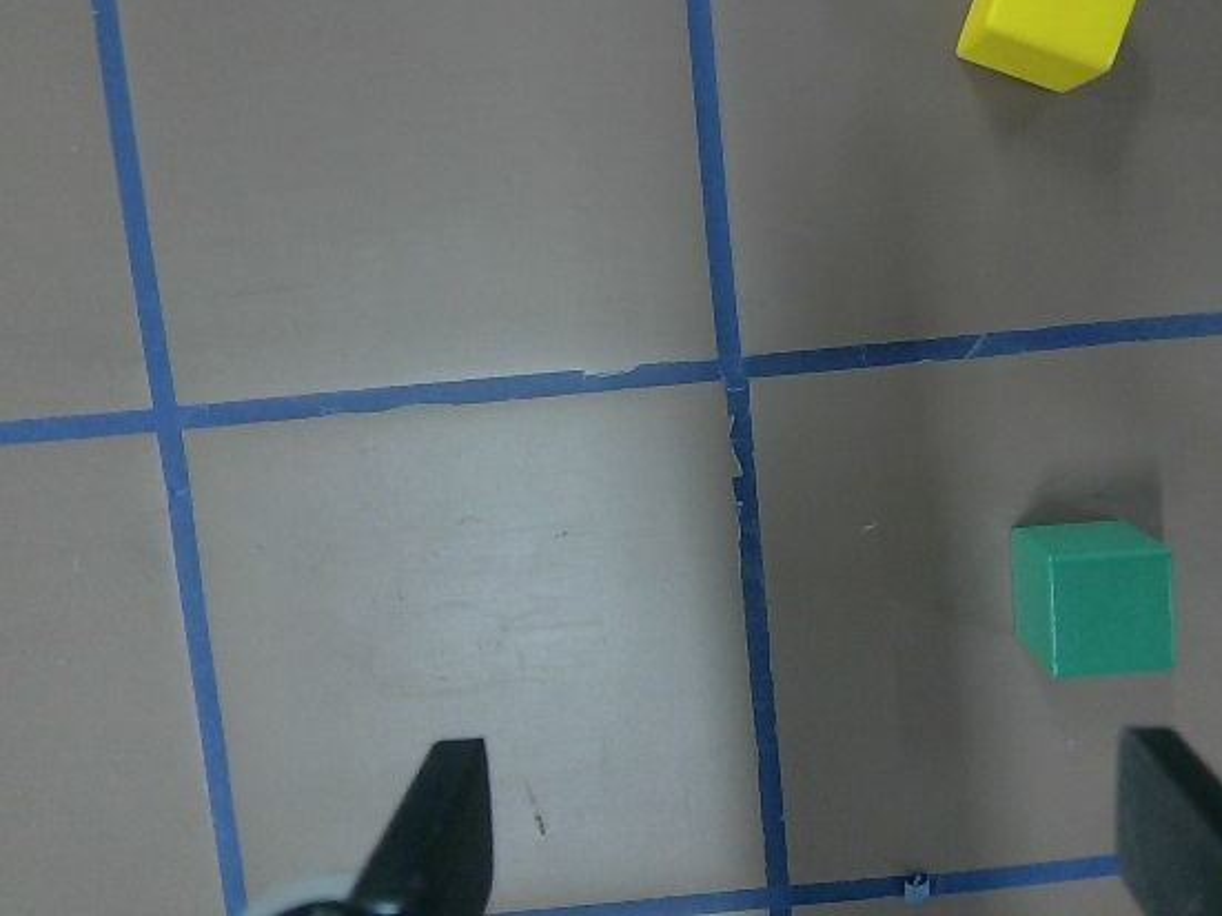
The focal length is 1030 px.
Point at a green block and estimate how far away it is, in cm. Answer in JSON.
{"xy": [1092, 582], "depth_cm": 39.5}
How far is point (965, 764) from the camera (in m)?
0.455
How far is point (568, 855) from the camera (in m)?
0.456
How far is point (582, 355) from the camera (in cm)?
43.3
